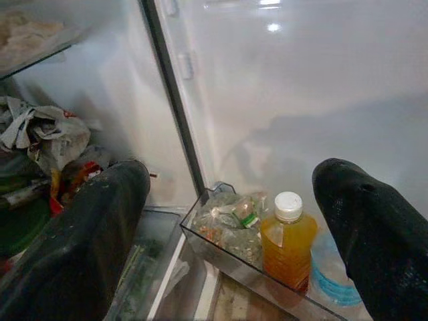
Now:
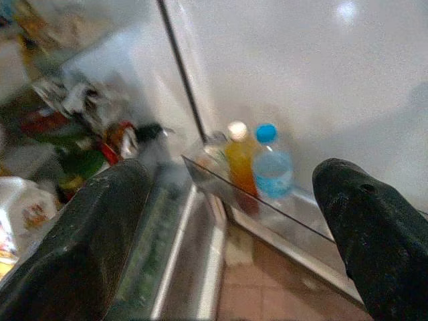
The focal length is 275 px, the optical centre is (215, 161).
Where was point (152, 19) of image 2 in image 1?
[129, 23]
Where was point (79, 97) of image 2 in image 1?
[21, 128]
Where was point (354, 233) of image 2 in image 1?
on the gripper
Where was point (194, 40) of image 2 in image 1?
[190, 59]
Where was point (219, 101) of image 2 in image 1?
[222, 144]
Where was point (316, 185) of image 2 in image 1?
on the gripper
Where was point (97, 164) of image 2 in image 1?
[37, 228]
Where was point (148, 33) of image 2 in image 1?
[124, 43]
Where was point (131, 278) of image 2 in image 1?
out of view
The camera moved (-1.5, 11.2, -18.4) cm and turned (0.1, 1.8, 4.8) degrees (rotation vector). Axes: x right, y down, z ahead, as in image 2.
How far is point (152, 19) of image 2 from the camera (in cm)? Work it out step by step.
Same point in image 1: (129, 23)
Lens distortion: small
Corrected for the turn = (129, 23) rotated by (-0.1, -1.8, -4.8) degrees = (108, 30)
Disparity in x = 108 - 152 = -44 px
Pixels from centre = 108 - 215 = -107 px
Depth = (focal length * move right - pixels from centre * move ahead) / disparity = (275 * (-1.5) - (-107) * (-18.4)) / (-44) = (-412.5 - 1968.8) / (-44) = -2381.3 / (-44) = 54.1 cm
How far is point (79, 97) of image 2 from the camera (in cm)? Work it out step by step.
Same point in image 1: (21, 128)
Lens distortion: small
Corrected for the turn = (21, 128) rotated by (-0.1, -1.8, -4.8) degrees = (6, 145)
Disparity in x = 6 - 79 = -73 px
Pixels from centre = 6 - 215 = -209 px
Depth = (focal length * move right - pixels from centre * move ahead) / disparity = (275 * (-1.5) - (-209) * (-18.4)) / (-73) = (-412.5 - 3845.6) / (-73) = -4258.1 / (-73) = 58.3 cm
